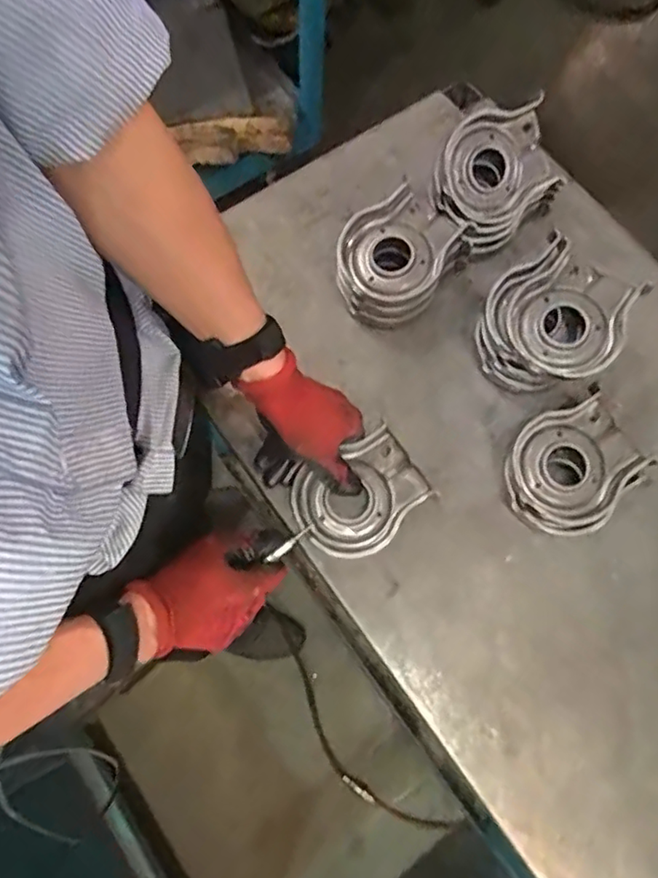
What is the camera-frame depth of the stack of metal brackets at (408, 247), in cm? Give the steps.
Edges: (436, 212), (354, 318)
True size across the line of sight ≈ 14.0 cm
Apparent size = √((436 - 354)² + (318 - 212)²) = 134 px
Focal length ≈ 570 px
Depth = focal length · true size / apparent size = 570 · 14.0 / 134 = 59.6 cm
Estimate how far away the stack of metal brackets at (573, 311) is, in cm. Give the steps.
Edges: (569, 241), (488, 379)
True size across the line of sight ≈ 15.5 cm
Apparent size = √((569 - 488)² + (379 - 241)²) = 160 px
Depth = focal length · true size / apparent size = 570 · 15.5 / 160 = 55.2 cm
